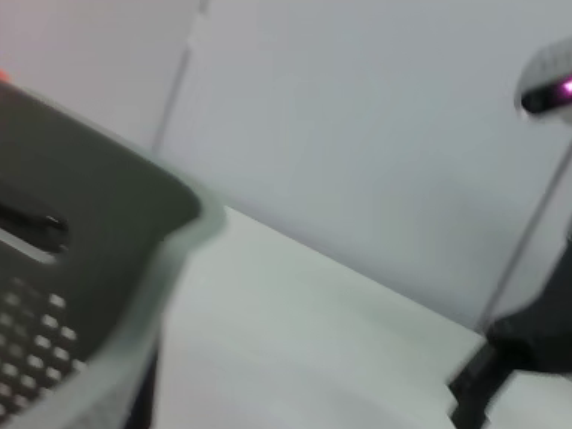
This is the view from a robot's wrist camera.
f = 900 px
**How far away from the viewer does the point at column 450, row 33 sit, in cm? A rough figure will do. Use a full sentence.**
The distance from the camera to the point at column 450, row 33 is 85 centimetres.

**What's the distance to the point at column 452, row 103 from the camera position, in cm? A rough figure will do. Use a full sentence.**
From the viewpoint of this photo, the point at column 452, row 103 is 87 centimetres away.

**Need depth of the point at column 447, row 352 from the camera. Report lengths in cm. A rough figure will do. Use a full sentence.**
Seen from the camera, the point at column 447, row 352 lies at a depth of 82 centimetres.

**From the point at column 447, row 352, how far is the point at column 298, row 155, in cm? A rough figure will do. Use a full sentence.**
A string stretched from the point at column 447, row 352 to the point at column 298, row 155 would measure 25 centimetres.

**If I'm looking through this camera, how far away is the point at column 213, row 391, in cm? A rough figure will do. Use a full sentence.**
The distance from the camera to the point at column 213, row 391 is 60 centimetres.

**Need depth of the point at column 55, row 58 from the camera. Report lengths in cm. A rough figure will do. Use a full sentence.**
Seen from the camera, the point at column 55, row 58 lies at a depth of 72 centimetres.

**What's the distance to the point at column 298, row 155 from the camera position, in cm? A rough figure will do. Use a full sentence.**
The camera depth at the point at column 298, row 155 is 93 centimetres.

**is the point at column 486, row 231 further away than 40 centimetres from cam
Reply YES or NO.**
YES

